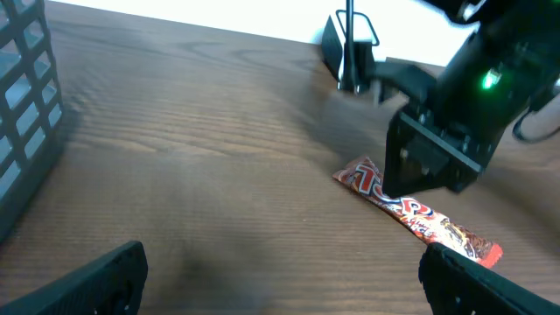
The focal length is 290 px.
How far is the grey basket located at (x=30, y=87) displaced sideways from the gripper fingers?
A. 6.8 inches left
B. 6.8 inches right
A
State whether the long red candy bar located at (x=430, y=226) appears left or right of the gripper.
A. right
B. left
A
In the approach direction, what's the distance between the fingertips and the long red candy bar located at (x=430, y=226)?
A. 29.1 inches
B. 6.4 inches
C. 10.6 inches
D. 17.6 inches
B
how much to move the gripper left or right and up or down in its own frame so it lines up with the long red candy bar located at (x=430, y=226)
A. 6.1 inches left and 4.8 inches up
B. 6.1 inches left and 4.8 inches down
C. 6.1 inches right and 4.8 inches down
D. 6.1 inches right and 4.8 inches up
C
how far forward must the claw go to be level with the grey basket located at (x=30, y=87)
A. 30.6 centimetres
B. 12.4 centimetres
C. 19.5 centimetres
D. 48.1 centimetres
B
